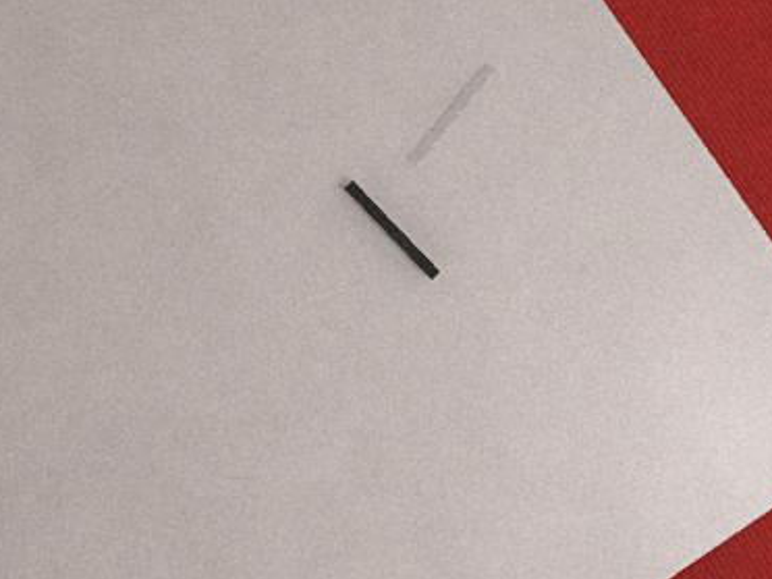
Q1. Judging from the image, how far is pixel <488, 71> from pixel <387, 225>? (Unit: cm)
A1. About 15.3 cm.

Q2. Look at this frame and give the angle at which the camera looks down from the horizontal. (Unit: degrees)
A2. About 83 degrees.

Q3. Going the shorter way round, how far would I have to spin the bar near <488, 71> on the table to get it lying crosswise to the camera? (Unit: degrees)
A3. About 51 degrees.

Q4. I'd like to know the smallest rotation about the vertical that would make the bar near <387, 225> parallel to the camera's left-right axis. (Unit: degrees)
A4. About 47 degrees.

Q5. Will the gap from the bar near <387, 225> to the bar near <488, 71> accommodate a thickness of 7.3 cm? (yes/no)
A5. No.

